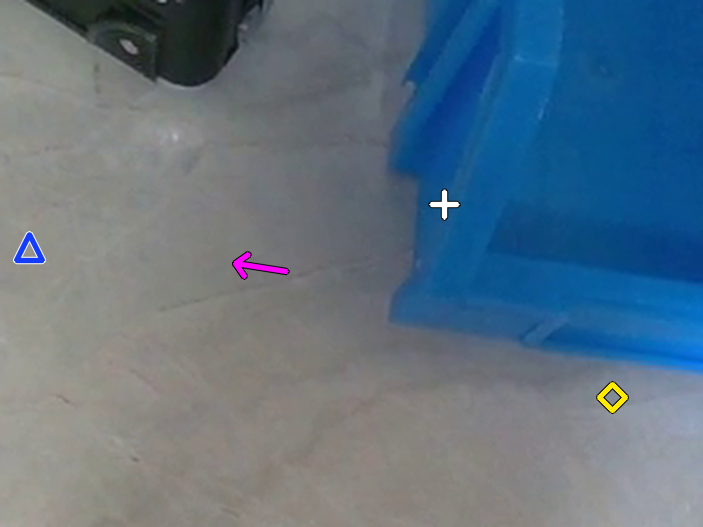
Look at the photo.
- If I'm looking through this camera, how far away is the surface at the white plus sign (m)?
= 0.246
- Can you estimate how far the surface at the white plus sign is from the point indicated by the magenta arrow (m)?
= 0.078
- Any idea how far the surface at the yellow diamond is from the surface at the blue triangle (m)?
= 0.194
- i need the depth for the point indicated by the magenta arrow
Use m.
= 0.293
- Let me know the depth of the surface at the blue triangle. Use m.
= 0.279
